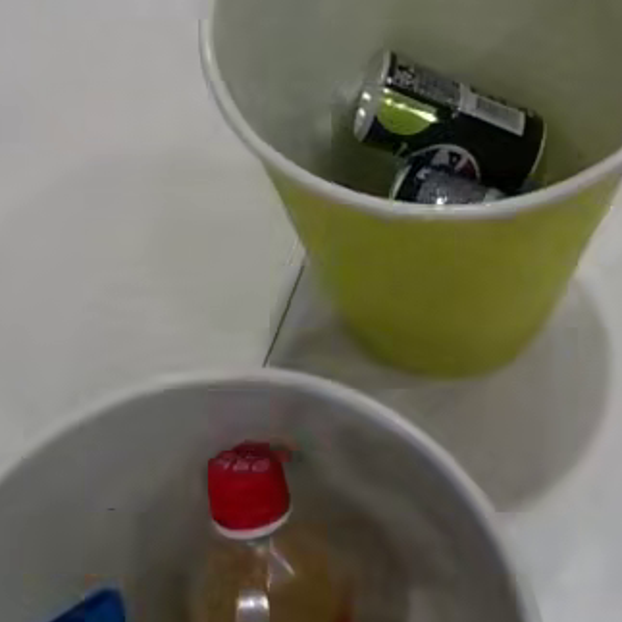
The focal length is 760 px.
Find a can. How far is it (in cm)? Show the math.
Location: (395, 104)
Edge pixels: (361, 90), (535, 164)
Size in the image = sqrt((535 - 361)^2 + (164 - 90)^2) = 189 px
True size: about 10.4 cm
Depth = focal length * true size / size in the image = 760 * 10.4 / 189 = 41.8 cm
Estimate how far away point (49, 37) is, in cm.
60.7
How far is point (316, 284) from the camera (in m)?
0.524
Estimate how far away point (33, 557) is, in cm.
27.5
